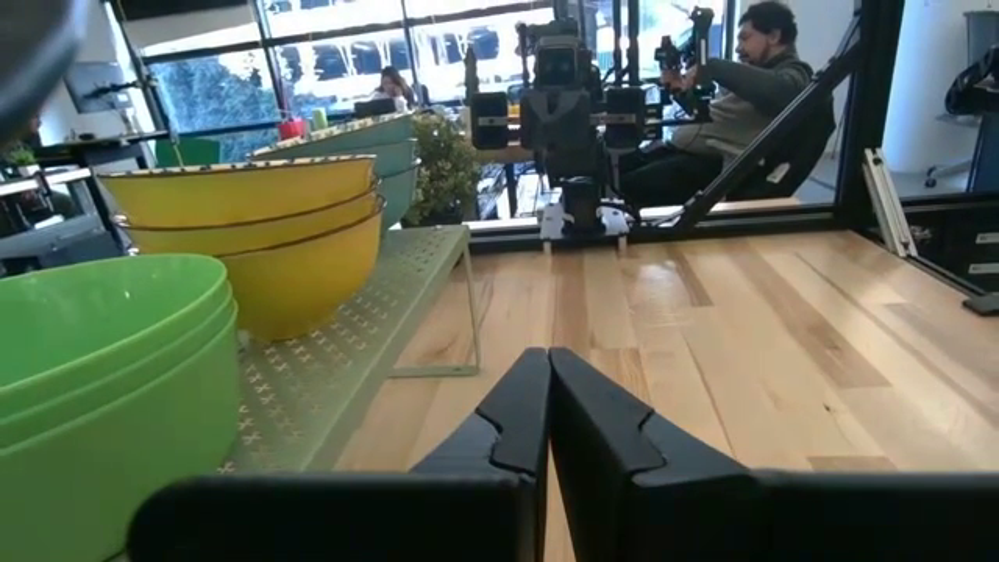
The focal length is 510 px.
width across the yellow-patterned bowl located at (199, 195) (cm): 2
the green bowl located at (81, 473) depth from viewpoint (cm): 11
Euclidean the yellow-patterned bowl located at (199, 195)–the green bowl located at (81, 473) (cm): 11
